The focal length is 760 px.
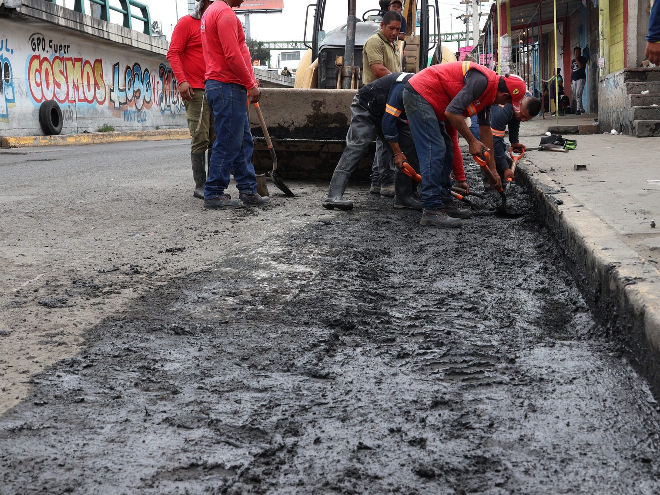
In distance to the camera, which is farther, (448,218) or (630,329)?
(448,218)

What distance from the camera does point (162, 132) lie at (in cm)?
2181

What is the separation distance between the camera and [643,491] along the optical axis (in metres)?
1.79

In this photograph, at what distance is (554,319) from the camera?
3.25 m

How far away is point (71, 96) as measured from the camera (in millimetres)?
20553

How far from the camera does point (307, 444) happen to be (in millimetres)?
1998

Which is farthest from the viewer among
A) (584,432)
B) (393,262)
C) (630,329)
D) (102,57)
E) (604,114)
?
(102,57)

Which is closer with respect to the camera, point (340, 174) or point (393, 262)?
point (393, 262)

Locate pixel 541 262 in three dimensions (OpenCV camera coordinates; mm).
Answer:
(1195, 88, 4315)

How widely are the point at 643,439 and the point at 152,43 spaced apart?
24861mm

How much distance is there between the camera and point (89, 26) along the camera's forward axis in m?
20.4

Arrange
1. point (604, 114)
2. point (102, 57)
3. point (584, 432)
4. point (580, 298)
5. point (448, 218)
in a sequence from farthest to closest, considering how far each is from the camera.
point (102, 57)
point (604, 114)
point (448, 218)
point (580, 298)
point (584, 432)

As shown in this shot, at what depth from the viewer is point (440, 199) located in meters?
5.31

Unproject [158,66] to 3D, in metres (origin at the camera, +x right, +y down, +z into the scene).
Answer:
(-6.10, -6.43, 27.01)

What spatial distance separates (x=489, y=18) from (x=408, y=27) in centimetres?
1412

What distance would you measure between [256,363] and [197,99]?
4372 mm

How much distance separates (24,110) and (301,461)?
18.2 m

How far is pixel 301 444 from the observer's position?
6.55ft

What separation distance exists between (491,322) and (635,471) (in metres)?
1.27

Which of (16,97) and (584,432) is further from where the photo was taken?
(16,97)

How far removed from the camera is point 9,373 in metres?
2.42

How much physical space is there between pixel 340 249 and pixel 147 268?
3.77 feet

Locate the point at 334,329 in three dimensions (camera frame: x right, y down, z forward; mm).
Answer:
(19, 324, 2998)
